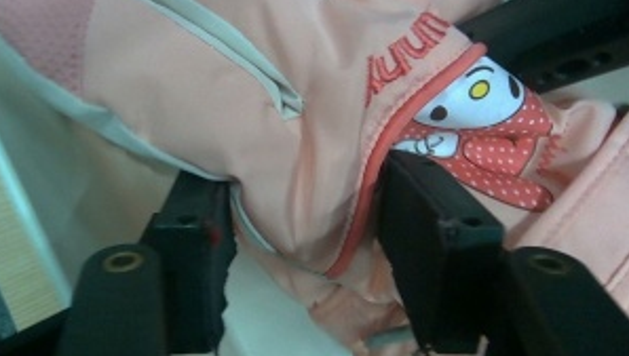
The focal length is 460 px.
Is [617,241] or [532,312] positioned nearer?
[532,312]

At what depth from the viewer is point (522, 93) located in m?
0.109

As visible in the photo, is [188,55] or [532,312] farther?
[188,55]

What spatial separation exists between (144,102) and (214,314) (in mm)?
45

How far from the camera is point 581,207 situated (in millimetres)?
104

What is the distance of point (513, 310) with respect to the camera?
0.067 meters

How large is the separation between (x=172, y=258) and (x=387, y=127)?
49 millimetres

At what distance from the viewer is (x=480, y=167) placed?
105 mm

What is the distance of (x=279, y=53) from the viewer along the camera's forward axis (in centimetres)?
9.4

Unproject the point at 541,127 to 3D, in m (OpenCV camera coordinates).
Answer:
(0.050, -0.011, 0.107)

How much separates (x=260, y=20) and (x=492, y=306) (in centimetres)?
6.8

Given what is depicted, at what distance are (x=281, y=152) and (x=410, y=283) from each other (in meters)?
0.035

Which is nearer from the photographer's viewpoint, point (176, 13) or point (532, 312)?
point (532, 312)

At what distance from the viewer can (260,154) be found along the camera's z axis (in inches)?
3.62

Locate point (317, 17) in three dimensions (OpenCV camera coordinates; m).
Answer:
(0.000, -0.034, 0.097)

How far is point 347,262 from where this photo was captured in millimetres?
102

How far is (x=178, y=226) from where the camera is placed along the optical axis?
2.94 inches

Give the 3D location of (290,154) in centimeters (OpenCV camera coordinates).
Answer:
(-0.5, -0.5, 9.4)

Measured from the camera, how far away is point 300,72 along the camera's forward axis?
9.4cm
